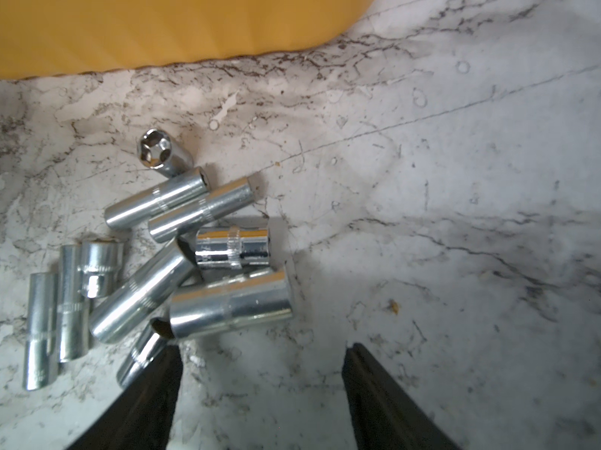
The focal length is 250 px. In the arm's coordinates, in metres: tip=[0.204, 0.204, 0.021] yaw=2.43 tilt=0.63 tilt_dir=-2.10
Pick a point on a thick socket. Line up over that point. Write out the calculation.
Thick socket: pixel (231, 308)
Going straight down, the gripper lands at: (268, 351)
Error right in the image ~ -0.013 m
Error up in the image ~ 0.019 m
Image right, in the arm's axes = (cos(yaw), sin(yaw)) = (cos(2.43), sin(2.43)) = (-0.757, 0.653)
Image up, in the arm's axes = (-sin(yaw), cos(yaw)) = (-0.653, -0.757)
Move = error right * image right + error up * image up = -0.013 * (-0.757, 0.653) + 0.019 * (-0.653, -0.757) = (-0.003, -0.023) m
Target = tip + move = (0.204, 0.204) + (-0.003, -0.023) = (0.201, 0.181) m
Distance to move = sqrt((-0.003)**2 + (-0.023)**2) = 0.023 m
Already lined up (within 0.02 m)? 0.023 >= 0.02, so no
